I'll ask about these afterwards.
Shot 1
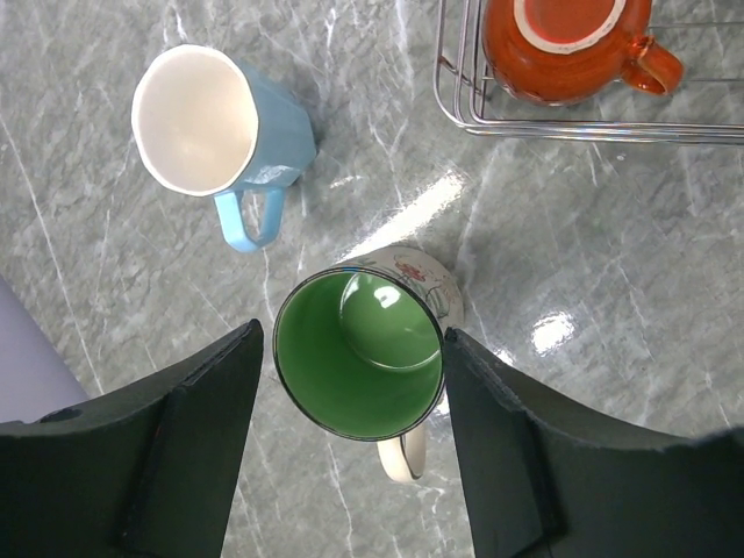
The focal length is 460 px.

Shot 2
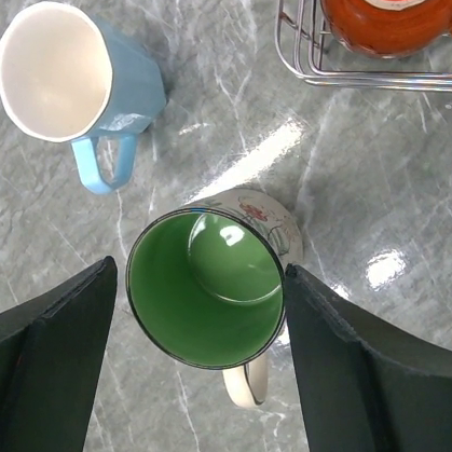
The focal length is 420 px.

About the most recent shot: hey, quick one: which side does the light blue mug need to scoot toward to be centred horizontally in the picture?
right
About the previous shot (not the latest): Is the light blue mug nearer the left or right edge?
left
